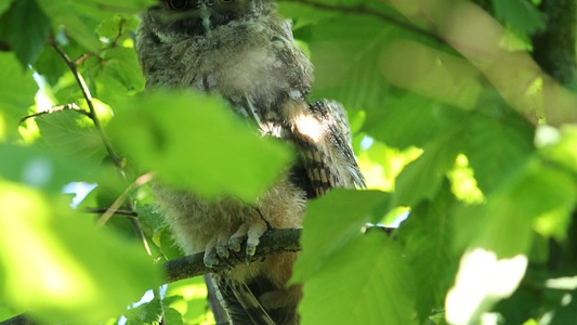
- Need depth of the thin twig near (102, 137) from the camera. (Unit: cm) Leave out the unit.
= 76.7
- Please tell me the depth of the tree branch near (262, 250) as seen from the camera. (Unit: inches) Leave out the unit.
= 34.4
